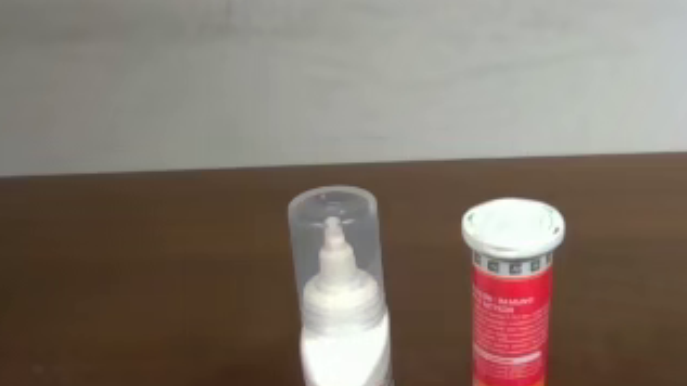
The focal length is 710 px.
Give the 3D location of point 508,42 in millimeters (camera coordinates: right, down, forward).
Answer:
(136, -123, 576)

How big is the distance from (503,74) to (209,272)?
28.8cm

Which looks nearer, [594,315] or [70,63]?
[594,315]

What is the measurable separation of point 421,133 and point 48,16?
0.313m

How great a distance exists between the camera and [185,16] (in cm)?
60.0

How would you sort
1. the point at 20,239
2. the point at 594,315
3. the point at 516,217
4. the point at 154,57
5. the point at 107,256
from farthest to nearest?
the point at 154,57 > the point at 20,239 > the point at 107,256 > the point at 594,315 > the point at 516,217

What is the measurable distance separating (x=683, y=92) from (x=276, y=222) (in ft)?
1.176

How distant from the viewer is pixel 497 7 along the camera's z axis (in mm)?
566

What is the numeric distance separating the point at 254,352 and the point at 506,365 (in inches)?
7.79

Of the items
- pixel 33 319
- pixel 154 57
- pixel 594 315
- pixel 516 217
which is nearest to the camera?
pixel 516 217

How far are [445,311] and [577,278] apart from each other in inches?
3.63

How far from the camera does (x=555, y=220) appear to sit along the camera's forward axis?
0.758 feet

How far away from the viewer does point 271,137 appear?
0.635 m

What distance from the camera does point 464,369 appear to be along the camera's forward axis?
37.3cm

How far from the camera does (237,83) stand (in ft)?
2.030

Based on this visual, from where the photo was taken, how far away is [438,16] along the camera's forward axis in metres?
0.575

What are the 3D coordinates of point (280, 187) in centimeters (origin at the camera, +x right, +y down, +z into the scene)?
(-5.0, -0.3, 60.7)

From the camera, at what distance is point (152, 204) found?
59.8 cm

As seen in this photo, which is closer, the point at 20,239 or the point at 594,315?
the point at 594,315

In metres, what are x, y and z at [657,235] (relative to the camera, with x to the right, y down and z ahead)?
(0.224, 0.029, 0.476)

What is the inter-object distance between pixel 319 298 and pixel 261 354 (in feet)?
0.572

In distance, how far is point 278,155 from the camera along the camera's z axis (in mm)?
642

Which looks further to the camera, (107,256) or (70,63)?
(70,63)
